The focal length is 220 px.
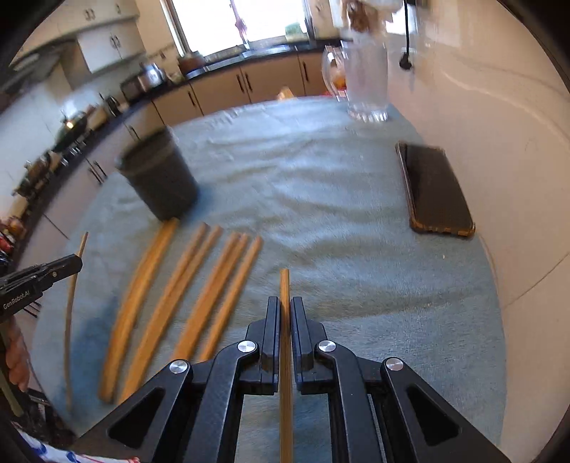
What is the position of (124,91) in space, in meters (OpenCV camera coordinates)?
(-1.191, -1.178, 1.020)

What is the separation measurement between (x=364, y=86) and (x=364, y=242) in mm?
300

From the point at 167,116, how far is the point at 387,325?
1.809 m

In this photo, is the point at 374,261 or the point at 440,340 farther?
the point at 374,261

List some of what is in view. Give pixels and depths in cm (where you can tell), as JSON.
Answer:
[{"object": "clear glass", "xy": [367, 82]}, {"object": "loose chopsticks", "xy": [207, 301], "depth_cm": 18.4}, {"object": "blue towel", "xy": [338, 199], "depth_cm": 22.8}, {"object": "phone", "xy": [436, 189], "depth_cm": 20.0}, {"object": "cup", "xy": [160, 178], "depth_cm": 21.4}]

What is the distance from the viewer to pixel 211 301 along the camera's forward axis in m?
0.184

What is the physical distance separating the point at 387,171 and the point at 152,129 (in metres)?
1.642

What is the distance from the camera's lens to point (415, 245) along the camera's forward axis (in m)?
0.179

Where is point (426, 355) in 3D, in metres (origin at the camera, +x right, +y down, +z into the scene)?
(0.110, 0.083, 0.123)

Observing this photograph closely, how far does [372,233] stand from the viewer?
0.196 metres

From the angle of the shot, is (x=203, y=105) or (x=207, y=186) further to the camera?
(x=203, y=105)

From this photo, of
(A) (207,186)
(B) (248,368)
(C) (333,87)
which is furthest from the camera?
(C) (333,87)

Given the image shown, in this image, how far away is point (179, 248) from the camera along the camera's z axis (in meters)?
0.230

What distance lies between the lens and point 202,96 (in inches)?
46.25

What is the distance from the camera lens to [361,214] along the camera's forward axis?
0.211 metres

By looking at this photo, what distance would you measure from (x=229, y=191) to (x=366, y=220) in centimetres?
17.1

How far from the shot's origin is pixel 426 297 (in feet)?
0.488

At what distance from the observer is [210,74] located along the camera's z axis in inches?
40.92
